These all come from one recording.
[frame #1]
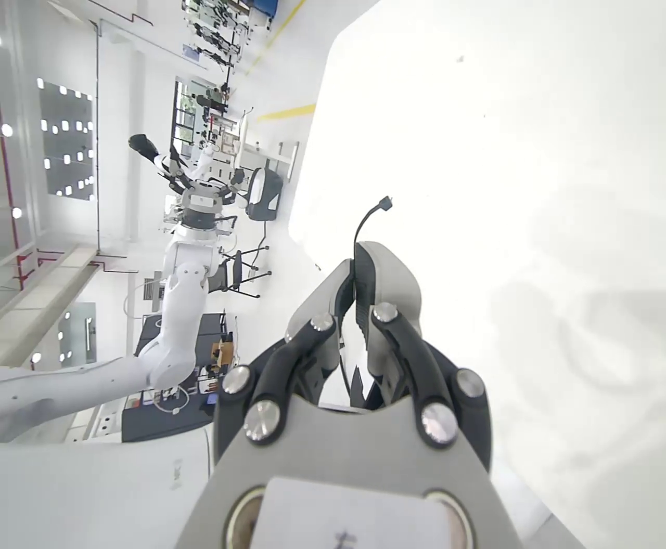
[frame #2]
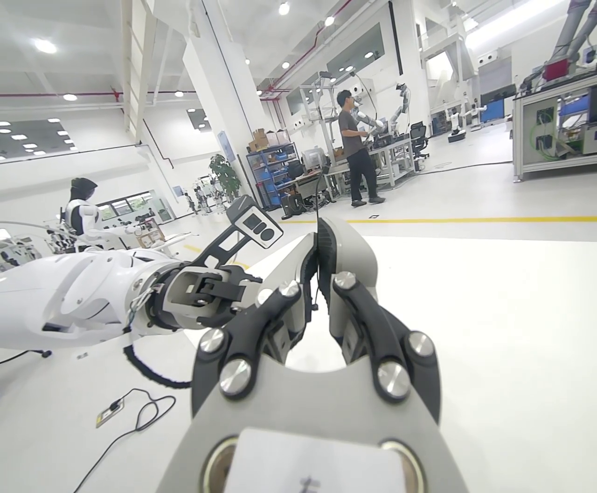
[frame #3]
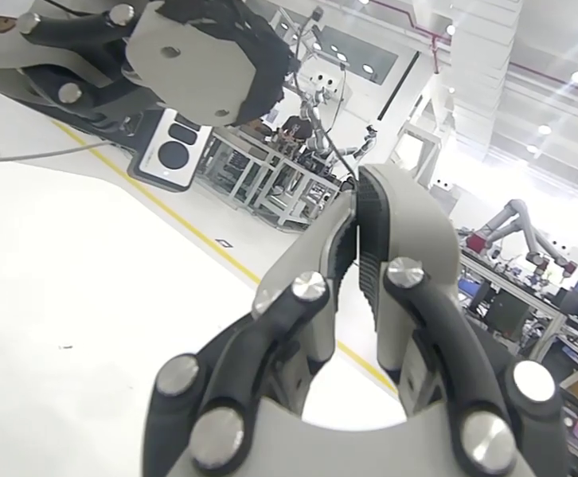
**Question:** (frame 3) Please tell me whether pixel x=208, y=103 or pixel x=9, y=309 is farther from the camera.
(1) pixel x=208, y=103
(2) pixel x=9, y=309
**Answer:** (2) pixel x=9, y=309

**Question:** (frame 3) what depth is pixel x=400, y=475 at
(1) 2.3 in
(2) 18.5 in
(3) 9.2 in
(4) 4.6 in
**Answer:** (1) 2.3 in

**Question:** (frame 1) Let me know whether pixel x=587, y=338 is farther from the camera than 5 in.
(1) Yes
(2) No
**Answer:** (1) Yes

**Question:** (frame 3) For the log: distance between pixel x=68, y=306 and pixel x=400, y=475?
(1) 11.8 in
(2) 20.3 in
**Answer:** (2) 20.3 in

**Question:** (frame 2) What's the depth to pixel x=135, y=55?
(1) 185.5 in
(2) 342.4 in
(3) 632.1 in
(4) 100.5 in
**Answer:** (1) 185.5 in

